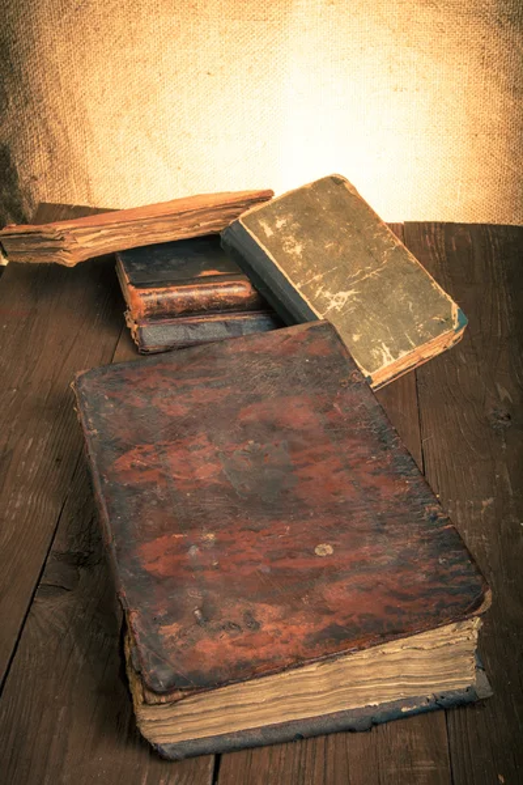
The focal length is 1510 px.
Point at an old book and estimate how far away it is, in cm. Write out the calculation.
Position in the image: (272, 546)
Opposite edges: (162, 357), (374, 718)
Size in pixels = sqrt((374 - 162)^2 + (718 - 357)^2) = 419 px
Physical size: about 30.6 cm
Distance from the camera = focal length * physical size / size in pixels = 1510 * 30.6 / 419 = 110.3 cm
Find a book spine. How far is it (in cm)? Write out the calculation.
Position in the image: (198, 330)
Opposite edges: (132, 336), (279, 321)
Size in pixels = sqrt((279 - 132)^2 + (336 - 321)^2) = 148 px
Physical size: about 13.7 cm
Distance from the camera = focal length * physical size / size in pixels = 1510 * 13.7 / 148 = 139.8 cm
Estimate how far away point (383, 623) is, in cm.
105.6
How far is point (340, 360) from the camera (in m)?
1.268
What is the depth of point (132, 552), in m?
1.098
